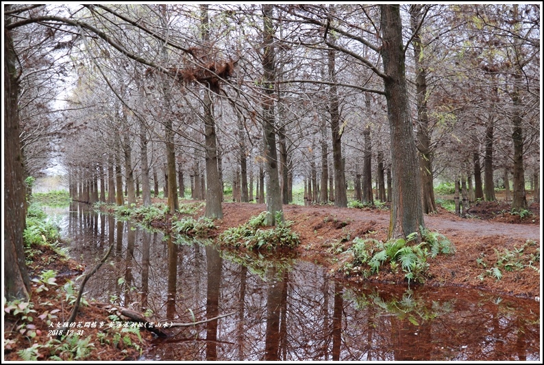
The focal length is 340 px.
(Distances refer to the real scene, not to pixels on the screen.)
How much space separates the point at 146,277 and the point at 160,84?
4.45 meters

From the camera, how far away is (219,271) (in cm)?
807

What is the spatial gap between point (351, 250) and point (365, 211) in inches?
248

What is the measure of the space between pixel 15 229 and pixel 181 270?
15.3ft

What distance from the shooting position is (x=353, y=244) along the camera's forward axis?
8.72m

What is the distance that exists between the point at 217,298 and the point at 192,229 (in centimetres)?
822

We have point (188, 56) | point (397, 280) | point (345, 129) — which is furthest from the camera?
point (345, 129)

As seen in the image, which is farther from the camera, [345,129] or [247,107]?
[345,129]

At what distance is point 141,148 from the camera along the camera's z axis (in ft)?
64.0

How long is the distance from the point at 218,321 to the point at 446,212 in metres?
12.8

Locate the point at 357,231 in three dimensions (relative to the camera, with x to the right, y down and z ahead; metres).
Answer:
(2.47, 1.40, 9.73)

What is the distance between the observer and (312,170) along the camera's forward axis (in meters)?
26.5

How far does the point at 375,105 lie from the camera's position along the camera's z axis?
14.8 meters

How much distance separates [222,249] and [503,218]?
1014 centimetres

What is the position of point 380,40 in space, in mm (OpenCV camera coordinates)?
(2489, -3251, 7770)

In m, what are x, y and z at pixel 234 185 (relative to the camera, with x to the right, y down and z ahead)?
(-3.36, 0.25, 30.50)

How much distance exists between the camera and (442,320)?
4.89m

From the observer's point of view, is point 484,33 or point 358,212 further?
point 358,212

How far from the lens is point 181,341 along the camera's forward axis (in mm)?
4188

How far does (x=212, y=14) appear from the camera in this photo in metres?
7.21

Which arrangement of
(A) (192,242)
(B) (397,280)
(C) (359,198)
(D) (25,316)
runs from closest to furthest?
(D) (25,316), (B) (397,280), (A) (192,242), (C) (359,198)

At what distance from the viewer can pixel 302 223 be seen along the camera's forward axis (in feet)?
40.1

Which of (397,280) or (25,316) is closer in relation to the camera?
(25,316)
